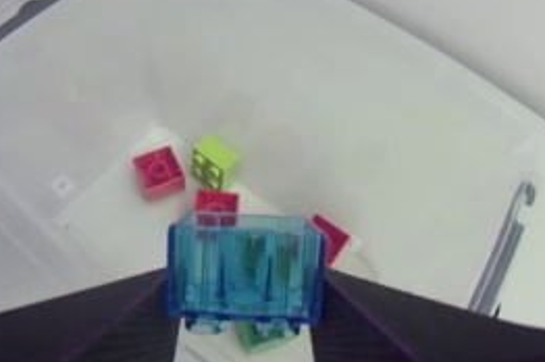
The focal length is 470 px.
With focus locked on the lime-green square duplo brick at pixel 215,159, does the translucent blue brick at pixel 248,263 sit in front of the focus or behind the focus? in front of the focus
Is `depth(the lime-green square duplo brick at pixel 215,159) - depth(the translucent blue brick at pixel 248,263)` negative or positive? positive
